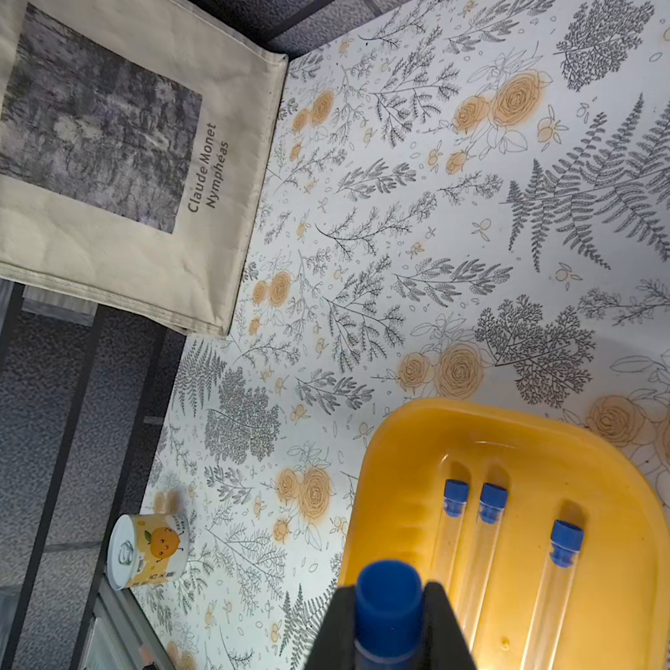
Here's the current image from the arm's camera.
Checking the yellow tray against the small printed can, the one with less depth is the yellow tray.
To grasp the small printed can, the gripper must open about 86 millimetres.
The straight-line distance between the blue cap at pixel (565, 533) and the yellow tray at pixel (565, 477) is 30 millimetres.
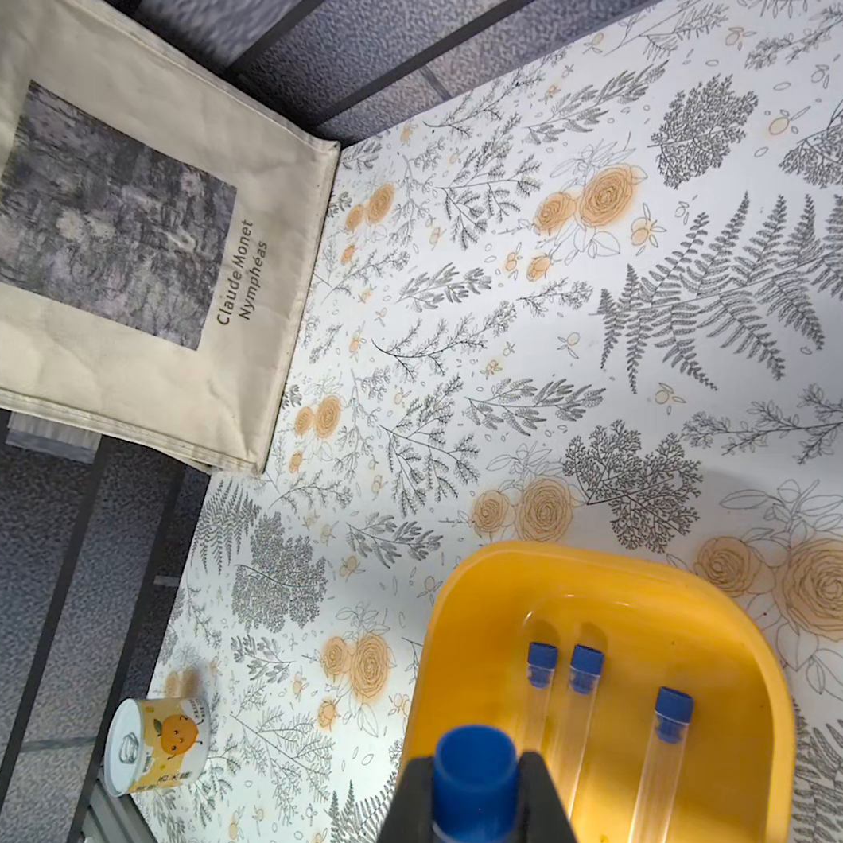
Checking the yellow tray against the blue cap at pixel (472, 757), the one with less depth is the blue cap.
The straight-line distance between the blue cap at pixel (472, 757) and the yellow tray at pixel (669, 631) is 198 millimetres.
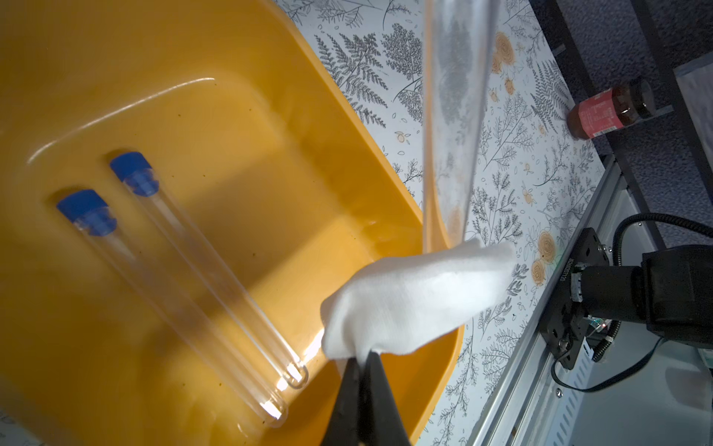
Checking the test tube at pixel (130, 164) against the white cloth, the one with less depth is the white cloth.
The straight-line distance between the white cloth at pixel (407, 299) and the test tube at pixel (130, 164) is 152 millimetres.
